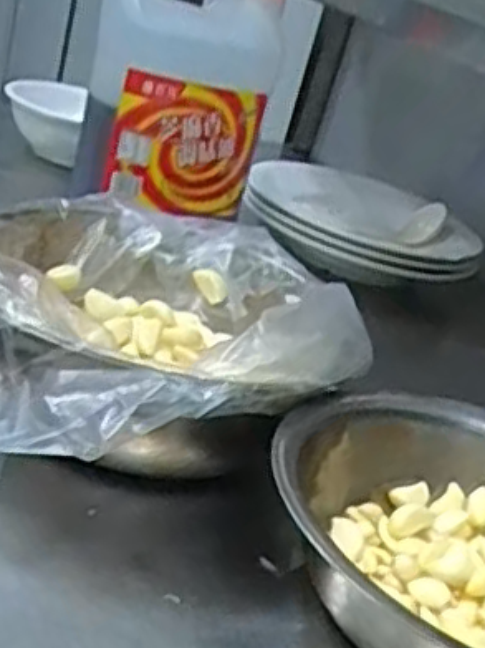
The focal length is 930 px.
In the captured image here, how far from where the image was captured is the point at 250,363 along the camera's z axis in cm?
57.4

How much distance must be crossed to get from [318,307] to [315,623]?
0.238 meters

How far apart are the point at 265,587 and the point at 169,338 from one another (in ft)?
0.667

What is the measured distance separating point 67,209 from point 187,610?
37.6cm

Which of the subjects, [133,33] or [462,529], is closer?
[462,529]

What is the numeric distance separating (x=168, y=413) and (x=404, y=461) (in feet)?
0.661

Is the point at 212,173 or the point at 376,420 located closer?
the point at 376,420

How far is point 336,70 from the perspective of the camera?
67.06 inches

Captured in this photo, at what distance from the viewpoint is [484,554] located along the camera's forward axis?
0.612 meters

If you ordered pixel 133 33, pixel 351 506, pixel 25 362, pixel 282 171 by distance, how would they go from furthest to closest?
pixel 282 171
pixel 133 33
pixel 351 506
pixel 25 362

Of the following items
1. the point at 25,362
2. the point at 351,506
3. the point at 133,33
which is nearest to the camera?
the point at 25,362

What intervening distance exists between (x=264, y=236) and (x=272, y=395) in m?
0.247

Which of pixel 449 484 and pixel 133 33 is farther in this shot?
pixel 133 33

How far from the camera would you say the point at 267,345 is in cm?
58.4

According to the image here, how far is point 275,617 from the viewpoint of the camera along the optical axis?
53.1 centimetres

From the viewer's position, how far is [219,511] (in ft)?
2.016

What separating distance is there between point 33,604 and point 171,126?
1.915 ft

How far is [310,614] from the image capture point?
0.539 meters

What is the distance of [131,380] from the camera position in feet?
1.737

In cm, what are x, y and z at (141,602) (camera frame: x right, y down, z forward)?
(-5.6, 15.6, 50.8)

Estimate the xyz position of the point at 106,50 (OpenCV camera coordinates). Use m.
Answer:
(-0.137, -0.269, 0.967)

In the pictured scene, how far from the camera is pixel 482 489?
25.73 inches

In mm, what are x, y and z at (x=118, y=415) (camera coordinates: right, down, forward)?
(-69, 51, 516)
